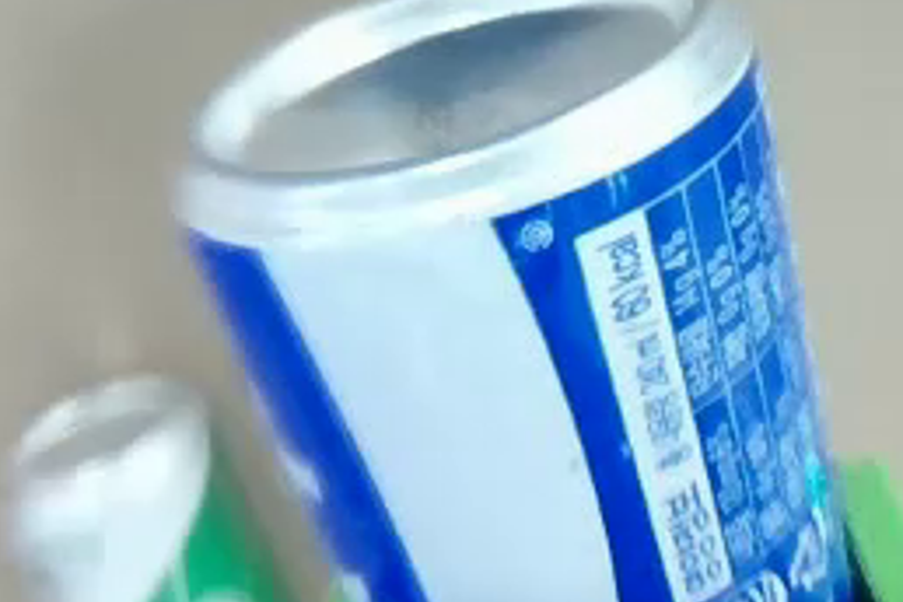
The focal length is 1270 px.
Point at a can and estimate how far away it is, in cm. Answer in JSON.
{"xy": [484, 204], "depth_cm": 8.8}
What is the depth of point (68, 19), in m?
0.258
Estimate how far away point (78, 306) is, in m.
0.277
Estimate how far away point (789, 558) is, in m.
0.105
